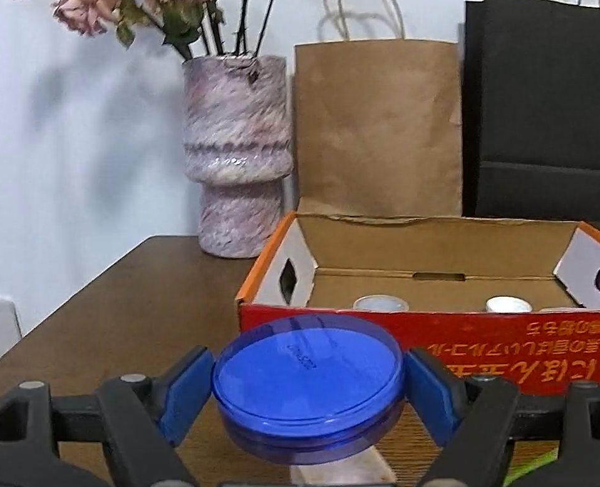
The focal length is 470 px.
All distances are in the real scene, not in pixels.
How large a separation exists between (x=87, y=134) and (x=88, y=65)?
109 mm

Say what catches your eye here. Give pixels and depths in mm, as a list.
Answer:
- table (138, 298): 455 mm
- red cardboard box (463, 343): 270 mm
- round blue lidded container (306, 384): 135 mm

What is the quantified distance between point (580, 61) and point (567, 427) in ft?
1.707

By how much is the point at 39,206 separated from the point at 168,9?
0.432 meters

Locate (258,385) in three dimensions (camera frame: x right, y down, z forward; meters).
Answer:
(-0.012, 0.043, 0.136)

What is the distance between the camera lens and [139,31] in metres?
0.604

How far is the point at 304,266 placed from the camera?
462mm

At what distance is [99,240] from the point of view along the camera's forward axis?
0.716 m

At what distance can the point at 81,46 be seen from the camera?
0.619 meters

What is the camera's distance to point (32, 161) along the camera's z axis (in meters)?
0.689

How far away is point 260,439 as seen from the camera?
0.395 ft

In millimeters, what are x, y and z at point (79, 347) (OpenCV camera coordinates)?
(-188, 88, 360)

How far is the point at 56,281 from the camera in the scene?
75.5 centimetres

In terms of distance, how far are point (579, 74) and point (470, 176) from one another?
0.186 metres

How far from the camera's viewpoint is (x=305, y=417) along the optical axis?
0.123 meters

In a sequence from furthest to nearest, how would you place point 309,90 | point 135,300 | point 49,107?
point 49,107 → point 309,90 → point 135,300

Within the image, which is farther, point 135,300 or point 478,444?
point 135,300

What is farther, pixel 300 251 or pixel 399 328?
pixel 300 251
